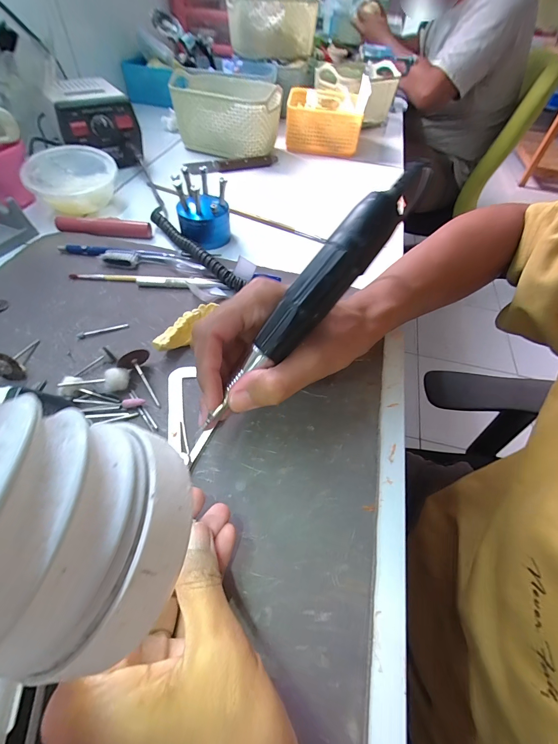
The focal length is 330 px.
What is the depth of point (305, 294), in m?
0.17
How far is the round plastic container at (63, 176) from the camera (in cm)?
41.7
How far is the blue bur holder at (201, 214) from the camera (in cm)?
37.1
